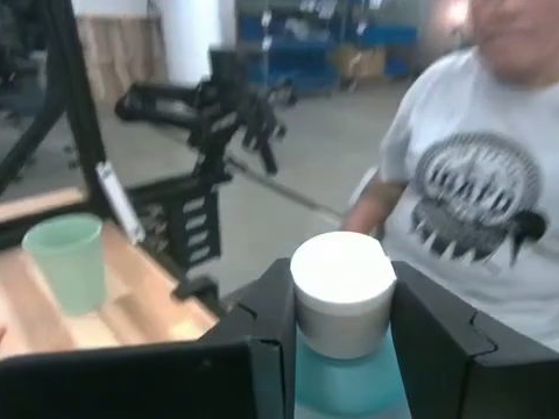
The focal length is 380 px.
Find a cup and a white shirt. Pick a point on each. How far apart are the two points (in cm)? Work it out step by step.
Cup: at (62, 255), depth ≈ 43.0 cm
White shirt: at (497, 150), depth ≈ 59.5 cm
Offset in the image plane ≈ 59.4 cm
Depth offset = 59.5 − 43.0 = 16.5 cm
Straight-line distance = √(offset in the image plane² + depth offset²) = √(59.4² + 16.5²) = 61.6 cm
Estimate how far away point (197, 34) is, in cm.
385.1
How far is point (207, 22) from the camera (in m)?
3.827
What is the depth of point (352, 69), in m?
5.463
